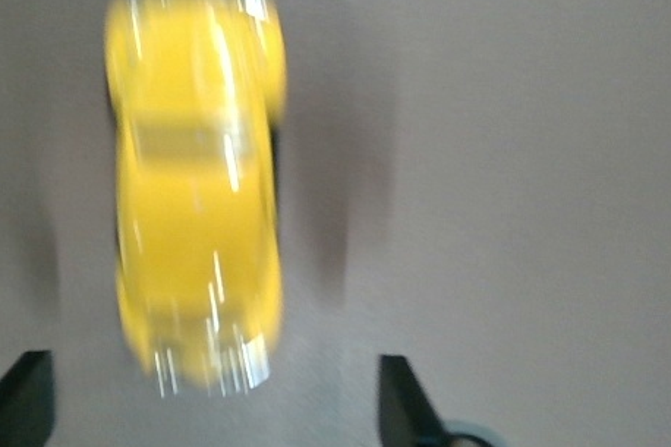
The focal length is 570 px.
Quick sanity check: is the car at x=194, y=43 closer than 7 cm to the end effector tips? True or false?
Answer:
False.
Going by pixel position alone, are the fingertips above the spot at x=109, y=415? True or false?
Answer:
True.
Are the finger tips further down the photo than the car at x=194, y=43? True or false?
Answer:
True.
